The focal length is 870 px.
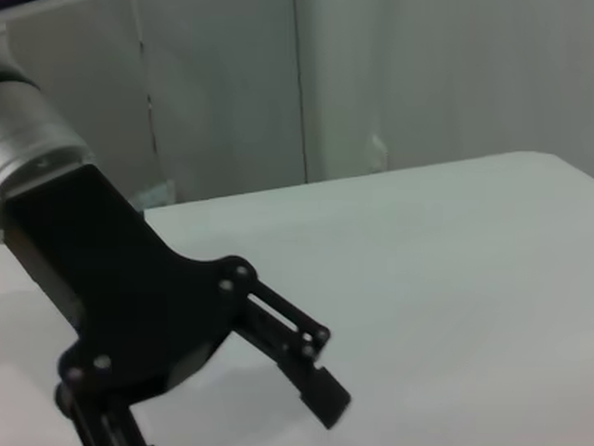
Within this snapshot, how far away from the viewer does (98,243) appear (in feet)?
1.061

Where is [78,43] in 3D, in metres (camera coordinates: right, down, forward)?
(-0.401, -0.329, 1.596)

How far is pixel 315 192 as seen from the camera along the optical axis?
0.720 m

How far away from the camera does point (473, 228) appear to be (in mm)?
653

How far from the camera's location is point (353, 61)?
146.0 cm

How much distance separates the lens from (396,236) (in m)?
0.645

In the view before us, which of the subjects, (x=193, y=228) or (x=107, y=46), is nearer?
(x=193, y=228)

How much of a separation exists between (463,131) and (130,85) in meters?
0.812

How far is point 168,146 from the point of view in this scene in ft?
5.778

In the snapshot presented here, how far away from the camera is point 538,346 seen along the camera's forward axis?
0.517m

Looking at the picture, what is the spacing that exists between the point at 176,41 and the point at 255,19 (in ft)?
0.555

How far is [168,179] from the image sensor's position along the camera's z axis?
5.910ft

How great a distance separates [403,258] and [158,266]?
0.321m

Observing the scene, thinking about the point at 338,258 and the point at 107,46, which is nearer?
the point at 338,258

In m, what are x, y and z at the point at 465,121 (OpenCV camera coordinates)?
(0.206, -0.124, 1.059)

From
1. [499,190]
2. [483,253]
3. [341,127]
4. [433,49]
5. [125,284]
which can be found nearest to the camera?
[125,284]

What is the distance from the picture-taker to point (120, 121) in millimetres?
1696

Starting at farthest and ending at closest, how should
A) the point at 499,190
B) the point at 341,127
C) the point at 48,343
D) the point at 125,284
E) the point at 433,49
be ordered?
1. the point at 341,127
2. the point at 433,49
3. the point at 499,190
4. the point at 48,343
5. the point at 125,284

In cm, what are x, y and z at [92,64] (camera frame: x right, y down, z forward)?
(-38.1, -29.7, 162.2)

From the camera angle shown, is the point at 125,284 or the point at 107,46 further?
the point at 107,46

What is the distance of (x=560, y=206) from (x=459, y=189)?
82mm

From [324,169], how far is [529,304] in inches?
48.60

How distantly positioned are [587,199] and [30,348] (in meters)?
0.432
